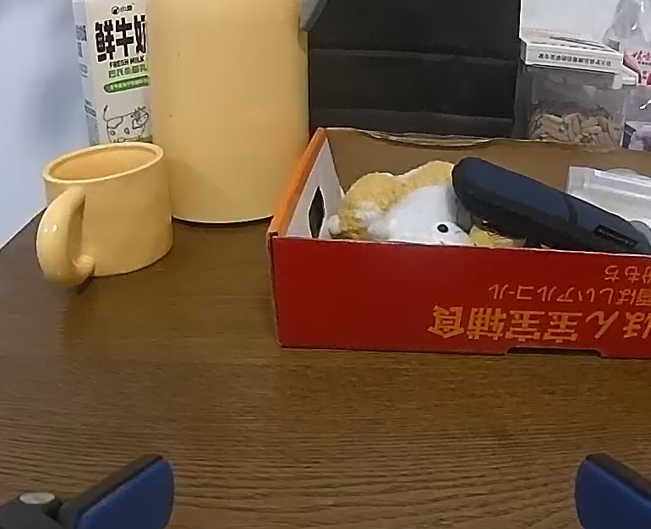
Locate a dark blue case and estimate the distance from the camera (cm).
(549, 209), 36.5 cm
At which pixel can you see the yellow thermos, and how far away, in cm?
(232, 62), 47.4 cm
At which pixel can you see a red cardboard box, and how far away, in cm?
(516, 315), 33.5 cm
